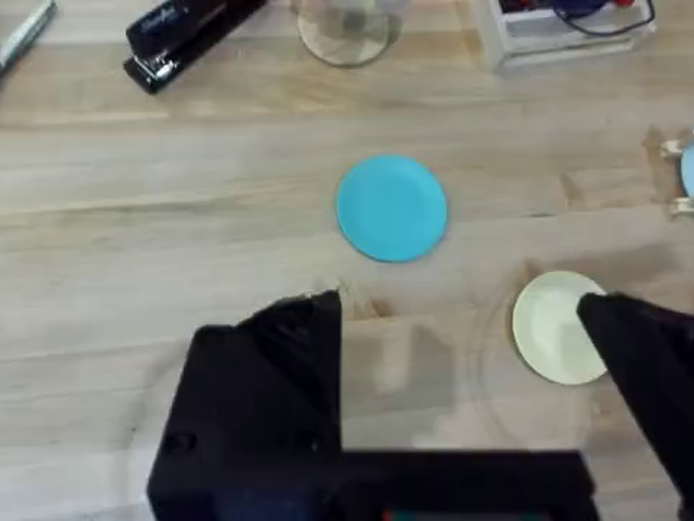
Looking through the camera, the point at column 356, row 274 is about 0.526 m away.
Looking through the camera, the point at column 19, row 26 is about 0.542 m away.
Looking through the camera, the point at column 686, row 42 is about 0.644 m away.
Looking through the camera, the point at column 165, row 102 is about 0.544 m away.
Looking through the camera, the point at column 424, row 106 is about 0.580 m away.
